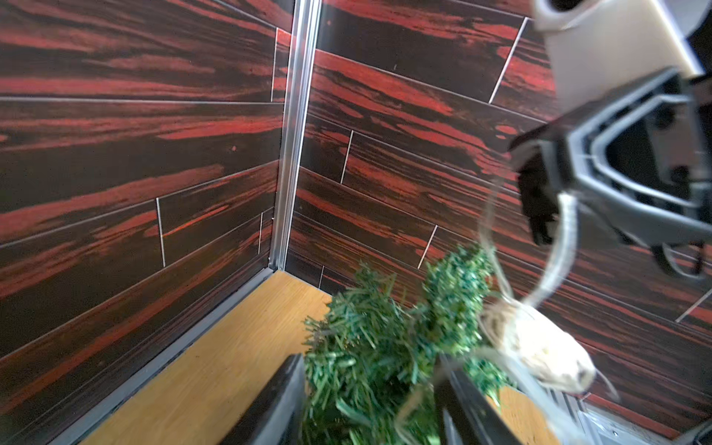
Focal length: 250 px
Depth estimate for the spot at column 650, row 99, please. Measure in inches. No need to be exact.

The camera is 4 in from the spot at column 650, row 99.

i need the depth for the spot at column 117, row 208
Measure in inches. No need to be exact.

Estimated at 11 in.

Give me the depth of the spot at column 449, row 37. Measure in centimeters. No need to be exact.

41 cm.

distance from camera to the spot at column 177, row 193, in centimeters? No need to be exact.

The camera is 34 cm from the spot at column 177, row 193.

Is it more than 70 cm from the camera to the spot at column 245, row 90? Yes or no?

No

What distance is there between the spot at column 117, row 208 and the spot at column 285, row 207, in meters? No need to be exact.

Roughly 0.33 m in a straight line.

